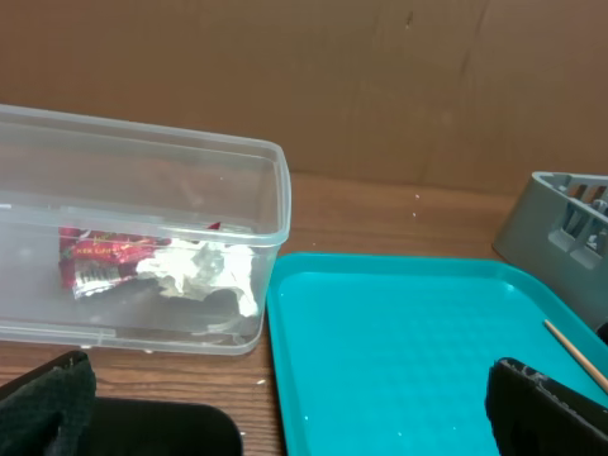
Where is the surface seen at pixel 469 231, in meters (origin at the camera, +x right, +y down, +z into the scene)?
(0.222, 0.004, 0.559)

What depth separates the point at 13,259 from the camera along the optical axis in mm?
255

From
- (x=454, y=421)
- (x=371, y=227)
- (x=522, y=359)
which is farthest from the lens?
(x=371, y=227)

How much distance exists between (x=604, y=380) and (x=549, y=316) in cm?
8.0

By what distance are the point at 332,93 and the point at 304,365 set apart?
1.288ft

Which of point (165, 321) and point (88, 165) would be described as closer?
point (165, 321)

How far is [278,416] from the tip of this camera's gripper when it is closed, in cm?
19.6

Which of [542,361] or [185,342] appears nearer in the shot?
[185,342]

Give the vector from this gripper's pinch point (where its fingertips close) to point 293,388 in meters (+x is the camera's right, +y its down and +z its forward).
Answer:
(-0.004, 0.077, 0.190)

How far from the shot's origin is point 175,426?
0.215 metres

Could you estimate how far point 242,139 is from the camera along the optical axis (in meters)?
0.400

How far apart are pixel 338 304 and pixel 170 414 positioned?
195 mm

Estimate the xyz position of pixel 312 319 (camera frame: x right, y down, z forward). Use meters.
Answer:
(0.007, 0.078, 0.352)

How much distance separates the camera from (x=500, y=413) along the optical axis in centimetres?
9.2

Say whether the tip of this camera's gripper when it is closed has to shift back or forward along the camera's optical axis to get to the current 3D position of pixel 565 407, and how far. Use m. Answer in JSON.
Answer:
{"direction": "back", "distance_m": 0.024}

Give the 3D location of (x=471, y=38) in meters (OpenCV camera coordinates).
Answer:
(0.225, -0.255, 0.557)

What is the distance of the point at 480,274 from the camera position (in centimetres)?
45.4

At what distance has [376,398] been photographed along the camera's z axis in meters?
0.295

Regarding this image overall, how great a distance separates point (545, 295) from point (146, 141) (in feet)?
1.414

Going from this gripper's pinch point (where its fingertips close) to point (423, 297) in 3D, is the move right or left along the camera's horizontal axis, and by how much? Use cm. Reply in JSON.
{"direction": "right", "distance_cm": 12.1}

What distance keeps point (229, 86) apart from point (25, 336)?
38.9 centimetres

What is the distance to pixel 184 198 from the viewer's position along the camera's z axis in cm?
42.5

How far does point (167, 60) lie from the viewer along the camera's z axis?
521mm

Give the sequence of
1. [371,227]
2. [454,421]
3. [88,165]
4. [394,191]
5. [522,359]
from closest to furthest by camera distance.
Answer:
[454,421] < [522,359] < [88,165] < [371,227] < [394,191]

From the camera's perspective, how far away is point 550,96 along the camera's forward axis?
61.7 centimetres

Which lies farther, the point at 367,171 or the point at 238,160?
the point at 367,171

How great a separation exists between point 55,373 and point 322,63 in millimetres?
534
